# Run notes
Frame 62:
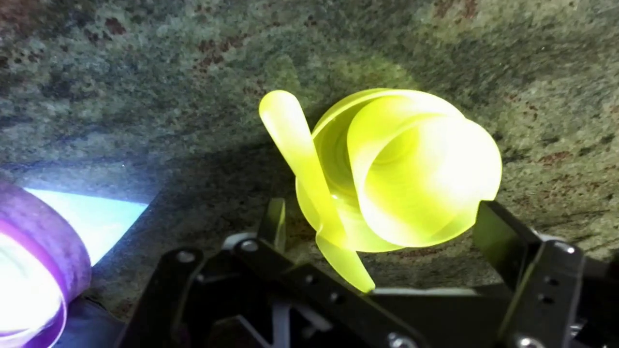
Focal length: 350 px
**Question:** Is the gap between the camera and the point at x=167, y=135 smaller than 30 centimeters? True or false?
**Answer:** true

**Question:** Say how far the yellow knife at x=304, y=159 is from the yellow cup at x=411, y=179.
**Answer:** around 9.1 centimeters

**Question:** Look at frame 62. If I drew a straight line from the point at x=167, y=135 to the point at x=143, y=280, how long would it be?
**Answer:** around 14.5 centimeters

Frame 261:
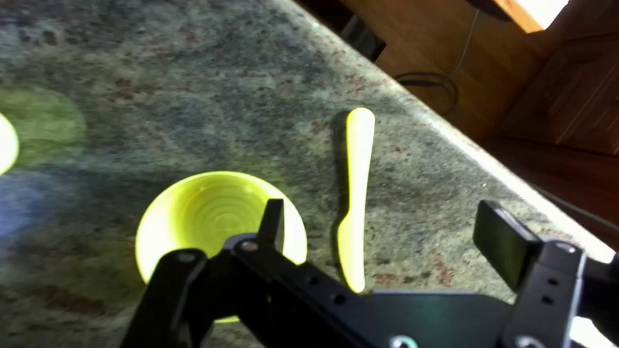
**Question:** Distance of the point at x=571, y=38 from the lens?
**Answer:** around 117.7 centimeters

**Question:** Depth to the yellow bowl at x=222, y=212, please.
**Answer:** around 29.7 centimeters

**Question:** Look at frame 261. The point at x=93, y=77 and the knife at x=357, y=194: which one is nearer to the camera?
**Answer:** the point at x=93, y=77

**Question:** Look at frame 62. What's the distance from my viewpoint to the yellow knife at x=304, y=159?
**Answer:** around 20.8 centimeters

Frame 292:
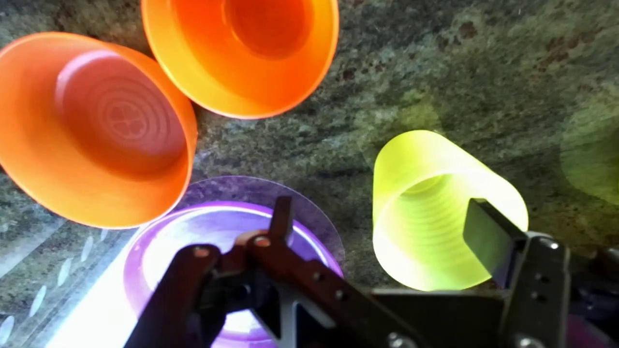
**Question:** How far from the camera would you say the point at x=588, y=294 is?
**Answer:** around 11.2 centimeters

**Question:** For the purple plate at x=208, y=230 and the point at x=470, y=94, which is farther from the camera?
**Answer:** the purple plate at x=208, y=230

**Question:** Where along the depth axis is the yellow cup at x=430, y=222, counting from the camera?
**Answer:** around 24.3 centimeters

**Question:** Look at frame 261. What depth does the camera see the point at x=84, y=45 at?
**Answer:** around 25.7 centimeters

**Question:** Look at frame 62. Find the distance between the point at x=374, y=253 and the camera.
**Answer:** around 32.5 centimeters

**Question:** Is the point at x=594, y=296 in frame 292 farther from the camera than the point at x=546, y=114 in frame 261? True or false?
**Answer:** false

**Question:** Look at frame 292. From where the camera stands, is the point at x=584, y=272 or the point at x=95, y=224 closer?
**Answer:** the point at x=584, y=272

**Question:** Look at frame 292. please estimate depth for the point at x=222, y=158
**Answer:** around 26.0 centimeters

